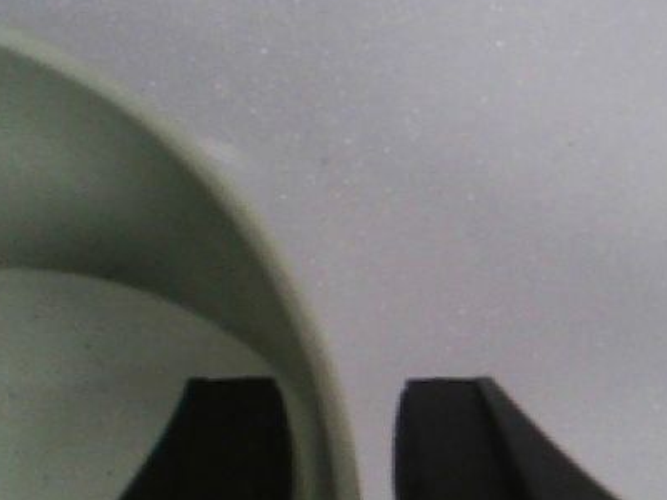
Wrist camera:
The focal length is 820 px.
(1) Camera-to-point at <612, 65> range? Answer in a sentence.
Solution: From the viewpoint of this photo, the point at <612, 65> is 6 in away.
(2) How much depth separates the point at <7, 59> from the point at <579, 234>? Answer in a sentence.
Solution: The point at <579, 234> is farther from the camera than the point at <7, 59> by 1 in.
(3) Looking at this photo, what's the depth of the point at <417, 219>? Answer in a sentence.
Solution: From the viewpoint of this photo, the point at <417, 219> is 6 in away.
